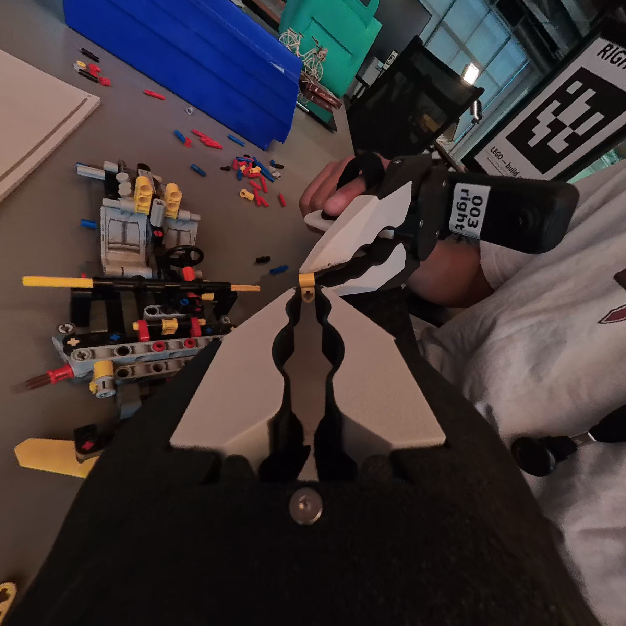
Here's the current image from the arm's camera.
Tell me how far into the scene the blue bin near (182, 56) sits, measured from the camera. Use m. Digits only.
0.351

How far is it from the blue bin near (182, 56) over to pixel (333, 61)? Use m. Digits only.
0.986

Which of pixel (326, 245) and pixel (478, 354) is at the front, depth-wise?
pixel (326, 245)

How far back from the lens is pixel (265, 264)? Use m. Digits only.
0.283

